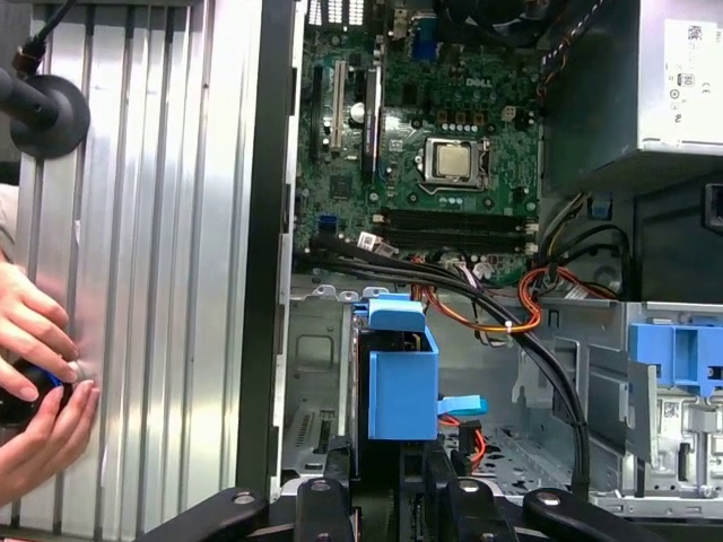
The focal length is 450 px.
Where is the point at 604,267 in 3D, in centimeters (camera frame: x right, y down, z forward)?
(24.8, -1.0, 45.3)

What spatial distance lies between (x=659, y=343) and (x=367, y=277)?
207mm

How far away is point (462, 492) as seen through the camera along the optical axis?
105mm

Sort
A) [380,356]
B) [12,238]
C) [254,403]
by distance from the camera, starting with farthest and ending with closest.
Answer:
[12,238] → [254,403] → [380,356]

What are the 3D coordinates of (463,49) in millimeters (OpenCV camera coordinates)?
(101, -227, 442)

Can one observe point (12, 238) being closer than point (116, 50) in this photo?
No

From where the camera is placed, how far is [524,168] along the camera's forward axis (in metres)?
0.443

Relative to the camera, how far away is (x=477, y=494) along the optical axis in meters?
0.104

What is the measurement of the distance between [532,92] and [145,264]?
0.424 metres

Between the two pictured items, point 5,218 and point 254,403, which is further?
point 5,218

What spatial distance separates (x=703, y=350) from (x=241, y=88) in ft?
1.479

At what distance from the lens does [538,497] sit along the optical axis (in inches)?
4.14

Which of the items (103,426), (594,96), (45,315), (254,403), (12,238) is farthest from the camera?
(12,238)

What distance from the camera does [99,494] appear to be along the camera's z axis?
43.5 centimetres

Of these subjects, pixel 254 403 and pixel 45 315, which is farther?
pixel 45 315

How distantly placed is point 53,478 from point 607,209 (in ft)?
2.015

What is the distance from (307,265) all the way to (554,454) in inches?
10.74

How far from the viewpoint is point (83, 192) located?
44.1 cm

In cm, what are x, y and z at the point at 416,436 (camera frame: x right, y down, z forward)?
(1.6, 4.6, 12.8)

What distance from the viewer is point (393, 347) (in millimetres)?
135

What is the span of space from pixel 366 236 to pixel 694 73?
0.258 meters

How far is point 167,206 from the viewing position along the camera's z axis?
44.4cm

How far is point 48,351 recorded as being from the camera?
395mm
